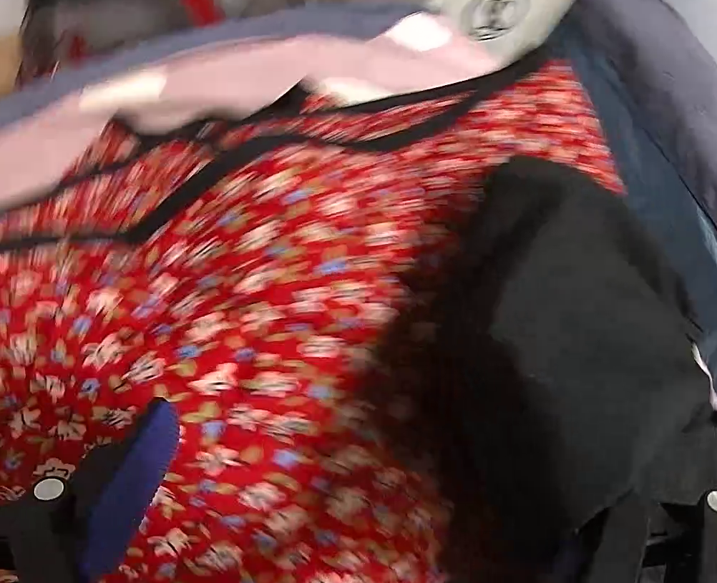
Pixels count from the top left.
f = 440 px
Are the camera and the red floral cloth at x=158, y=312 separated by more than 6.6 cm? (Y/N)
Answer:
Y
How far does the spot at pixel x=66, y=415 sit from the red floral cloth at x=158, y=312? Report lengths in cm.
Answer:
roughly 5.2 cm
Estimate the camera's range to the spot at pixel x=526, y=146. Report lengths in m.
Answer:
roughly 0.240 m
